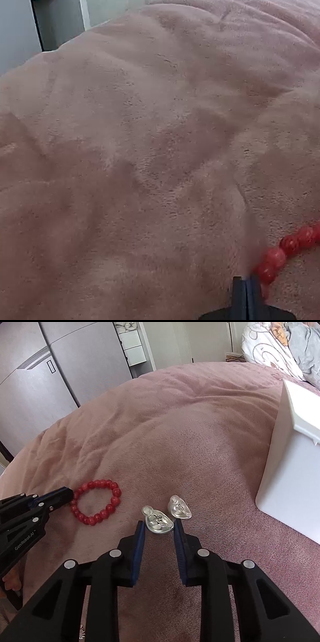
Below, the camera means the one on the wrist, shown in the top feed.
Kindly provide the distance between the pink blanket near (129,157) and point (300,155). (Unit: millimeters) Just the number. 99
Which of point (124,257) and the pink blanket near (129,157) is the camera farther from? pink blanket near (129,157)
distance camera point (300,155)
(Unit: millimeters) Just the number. 174
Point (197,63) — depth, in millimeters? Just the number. 248
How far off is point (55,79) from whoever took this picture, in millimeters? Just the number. 248
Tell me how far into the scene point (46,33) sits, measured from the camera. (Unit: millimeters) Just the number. 1701
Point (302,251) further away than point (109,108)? no
